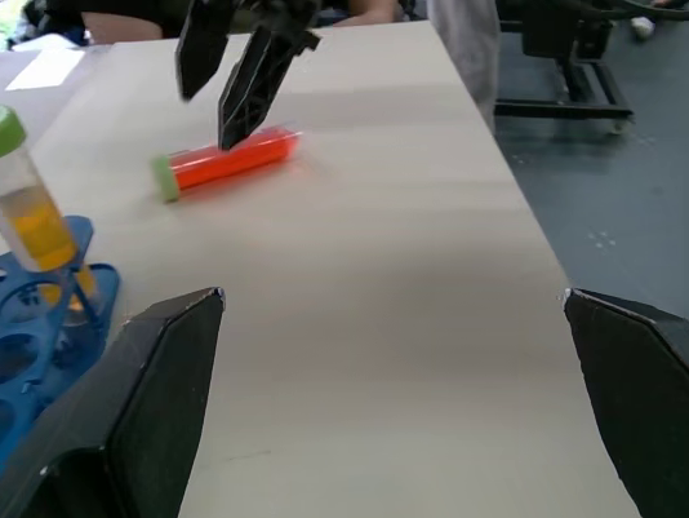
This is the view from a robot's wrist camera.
the orange-red tube at pixel 226,163 vs the spot at pixel 56,308, which is further away
I'd go with the orange-red tube at pixel 226,163.
Need depth of the spot at pixel 516,235 from the camera.
Roughly 32.7 cm.
Range to the spot at pixel 139,437?
Approximately 6.4 cm.
Depth reading at the spot at pixel 288,206?
Approximately 36.6 cm.
depth of the spot at pixel 207,234
Its depth is about 34.8 cm.
